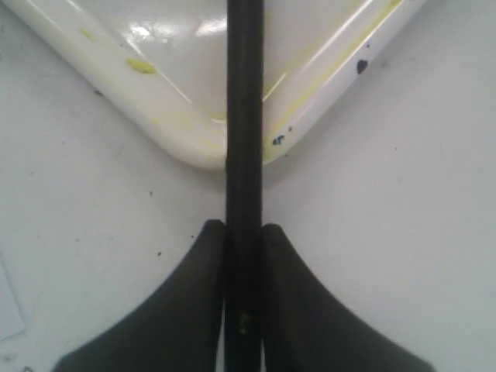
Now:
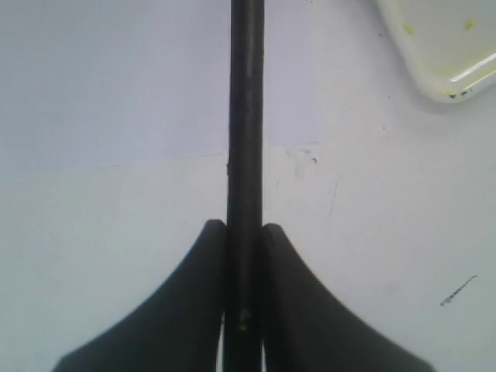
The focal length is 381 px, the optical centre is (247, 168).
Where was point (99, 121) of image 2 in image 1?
out of view
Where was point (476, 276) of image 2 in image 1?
out of view
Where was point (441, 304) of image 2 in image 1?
out of view
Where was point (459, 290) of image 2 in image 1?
out of view
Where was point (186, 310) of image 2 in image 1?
on the gripper
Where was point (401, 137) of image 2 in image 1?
hidden
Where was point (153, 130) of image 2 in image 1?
out of view
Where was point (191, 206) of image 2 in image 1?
out of view
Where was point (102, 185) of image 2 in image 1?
out of view
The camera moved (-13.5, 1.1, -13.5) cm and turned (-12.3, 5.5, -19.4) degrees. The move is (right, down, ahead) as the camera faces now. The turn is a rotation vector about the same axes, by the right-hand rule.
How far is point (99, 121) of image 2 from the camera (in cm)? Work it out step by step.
Same point in image 1: out of view, so can't triangulate
Depth ~ 22.7 cm
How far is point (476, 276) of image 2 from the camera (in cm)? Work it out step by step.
Same point in image 1: out of view, so can't triangulate
Depth ~ 27.4 cm
